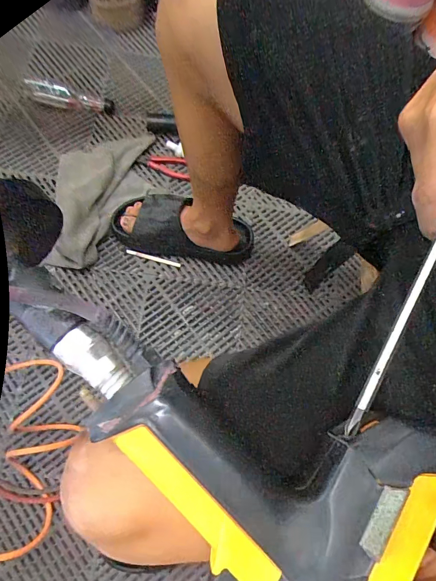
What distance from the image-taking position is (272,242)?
0.799 meters

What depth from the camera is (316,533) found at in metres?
0.169

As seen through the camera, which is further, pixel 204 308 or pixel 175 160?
pixel 175 160

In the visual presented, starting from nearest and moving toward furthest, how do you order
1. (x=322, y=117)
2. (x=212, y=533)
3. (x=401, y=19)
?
1. (x=212, y=533)
2. (x=401, y=19)
3. (x=322, y=117)

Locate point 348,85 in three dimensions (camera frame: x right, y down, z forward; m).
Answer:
(0.318, -0.500, 0.885)

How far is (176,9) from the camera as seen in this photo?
0.966 feet

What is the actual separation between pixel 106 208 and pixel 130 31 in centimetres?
58.9

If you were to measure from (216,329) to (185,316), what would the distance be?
6.7 cm

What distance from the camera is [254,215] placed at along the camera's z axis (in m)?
0.813

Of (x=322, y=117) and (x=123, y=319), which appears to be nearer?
(x=123, y=319)

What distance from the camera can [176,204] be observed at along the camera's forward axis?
71.2 centimetres

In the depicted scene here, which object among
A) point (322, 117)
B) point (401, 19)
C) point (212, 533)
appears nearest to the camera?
point (212, 533)

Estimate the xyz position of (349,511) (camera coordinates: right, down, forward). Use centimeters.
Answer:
(6.1, 10.3, 16.9)

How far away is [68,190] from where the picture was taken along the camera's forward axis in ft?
2.519

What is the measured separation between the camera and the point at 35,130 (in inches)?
33.66

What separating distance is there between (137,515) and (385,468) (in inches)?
4.99

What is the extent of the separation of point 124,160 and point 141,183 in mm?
69

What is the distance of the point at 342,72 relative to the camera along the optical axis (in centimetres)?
83.9

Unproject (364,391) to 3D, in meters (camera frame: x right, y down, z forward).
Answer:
(0.080, 0.055, 0.198)

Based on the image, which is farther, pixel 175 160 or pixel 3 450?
pixel 175 160

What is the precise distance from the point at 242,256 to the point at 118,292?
270 mm

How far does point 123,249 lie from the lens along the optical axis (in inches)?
30.39

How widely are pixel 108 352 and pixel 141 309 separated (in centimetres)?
55.9
